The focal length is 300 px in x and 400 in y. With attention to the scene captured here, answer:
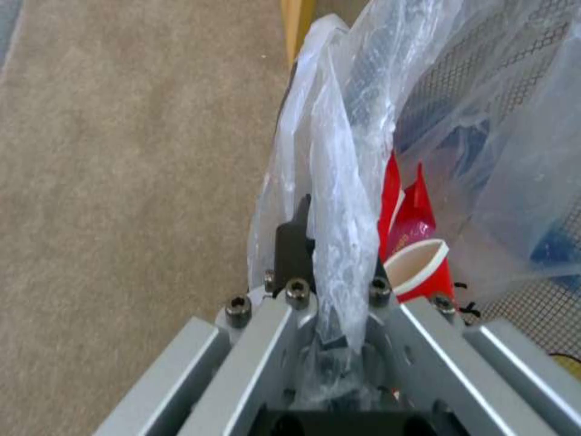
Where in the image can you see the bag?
(339, 181)

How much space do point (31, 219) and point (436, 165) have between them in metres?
0.544

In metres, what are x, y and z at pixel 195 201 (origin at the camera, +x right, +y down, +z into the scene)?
(-0.155, -0.020, 0.481)

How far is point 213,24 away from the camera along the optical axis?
25.15 inches

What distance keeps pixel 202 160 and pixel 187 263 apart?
14.3 cm

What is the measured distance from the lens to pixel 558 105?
164mm

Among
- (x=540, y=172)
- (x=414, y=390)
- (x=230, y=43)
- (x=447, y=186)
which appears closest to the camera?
(x=414, y=390)

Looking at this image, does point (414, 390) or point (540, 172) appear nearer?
point (414, 390)

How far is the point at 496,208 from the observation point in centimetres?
21.1

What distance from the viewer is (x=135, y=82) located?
553 mm

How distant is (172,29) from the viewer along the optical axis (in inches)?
24.30

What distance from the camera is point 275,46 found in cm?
64.0

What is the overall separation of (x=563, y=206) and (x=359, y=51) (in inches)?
6.59

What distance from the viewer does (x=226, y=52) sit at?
2.014 feet

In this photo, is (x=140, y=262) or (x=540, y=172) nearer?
(x=540, y=172)

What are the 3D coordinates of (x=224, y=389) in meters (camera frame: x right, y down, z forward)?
(-0.015, 0.029, 0.066)

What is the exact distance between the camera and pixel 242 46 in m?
0.625

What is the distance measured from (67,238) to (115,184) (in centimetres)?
9.1
